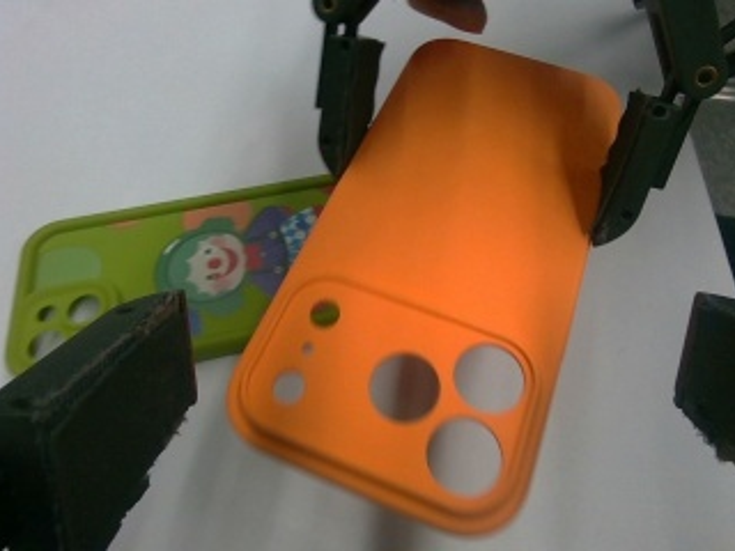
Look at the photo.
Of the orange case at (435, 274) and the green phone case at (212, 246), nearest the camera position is the orange case.
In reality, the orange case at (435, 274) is 74 mm wide.
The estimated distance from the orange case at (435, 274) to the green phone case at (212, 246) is 117 mm.
